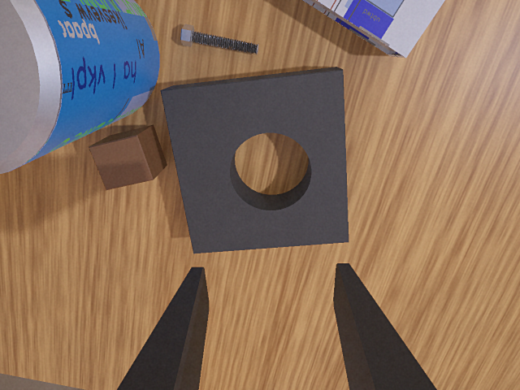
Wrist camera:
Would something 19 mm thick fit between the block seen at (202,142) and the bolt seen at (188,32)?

no

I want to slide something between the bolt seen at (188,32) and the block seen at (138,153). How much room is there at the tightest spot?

49 mm

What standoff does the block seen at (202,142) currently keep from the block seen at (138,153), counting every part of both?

13 mm

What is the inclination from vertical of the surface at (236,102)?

90°

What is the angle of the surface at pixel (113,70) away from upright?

0°

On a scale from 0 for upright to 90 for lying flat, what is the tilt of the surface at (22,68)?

90°

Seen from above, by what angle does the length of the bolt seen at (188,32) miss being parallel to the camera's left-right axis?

10°

